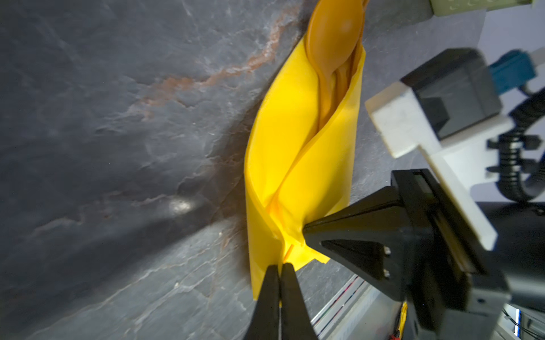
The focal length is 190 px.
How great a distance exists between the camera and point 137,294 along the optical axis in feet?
0.319

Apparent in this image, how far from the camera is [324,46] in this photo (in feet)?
0.409

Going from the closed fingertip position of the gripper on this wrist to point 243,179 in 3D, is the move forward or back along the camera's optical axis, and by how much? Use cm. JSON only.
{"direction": "forward", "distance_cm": 2.7}

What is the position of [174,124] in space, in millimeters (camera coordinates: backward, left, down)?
(-90, 48, -19)

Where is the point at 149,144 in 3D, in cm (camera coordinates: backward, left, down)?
(-8.5, 5.6, -1.0)

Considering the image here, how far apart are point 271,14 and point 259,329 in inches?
5.33

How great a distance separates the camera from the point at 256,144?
0.380ft

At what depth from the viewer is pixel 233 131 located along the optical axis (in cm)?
10.9

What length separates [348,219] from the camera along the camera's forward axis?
0.452 feet

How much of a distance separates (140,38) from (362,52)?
0.140 meters

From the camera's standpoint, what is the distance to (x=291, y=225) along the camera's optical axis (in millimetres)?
147

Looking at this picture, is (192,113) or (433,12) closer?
(192,113)

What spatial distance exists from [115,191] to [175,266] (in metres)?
0.051

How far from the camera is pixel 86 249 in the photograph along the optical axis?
0.263 ft

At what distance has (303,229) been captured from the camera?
153mm

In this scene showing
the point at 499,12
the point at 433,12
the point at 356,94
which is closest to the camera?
the point at 356,94

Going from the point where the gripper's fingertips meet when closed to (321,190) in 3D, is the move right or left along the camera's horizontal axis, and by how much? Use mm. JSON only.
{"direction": "right", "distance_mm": 37}

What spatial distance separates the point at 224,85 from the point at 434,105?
0.100 metres

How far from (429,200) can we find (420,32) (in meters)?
0.217

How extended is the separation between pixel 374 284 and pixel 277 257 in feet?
0.305

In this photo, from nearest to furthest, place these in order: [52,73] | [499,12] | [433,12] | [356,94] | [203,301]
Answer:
[52,73]
[203,301]
[356,94]
[433,12]
[499,12]

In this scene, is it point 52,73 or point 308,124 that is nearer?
point 52,73

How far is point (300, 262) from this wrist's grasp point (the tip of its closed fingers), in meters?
0.085

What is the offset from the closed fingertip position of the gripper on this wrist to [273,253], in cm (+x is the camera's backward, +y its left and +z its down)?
(0.0, 0.0, -1.1)

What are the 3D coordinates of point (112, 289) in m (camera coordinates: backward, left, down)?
(-0.090, 0.077, 0.053)

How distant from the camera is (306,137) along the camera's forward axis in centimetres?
14.2

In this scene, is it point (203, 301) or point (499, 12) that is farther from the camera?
point (499, 12)
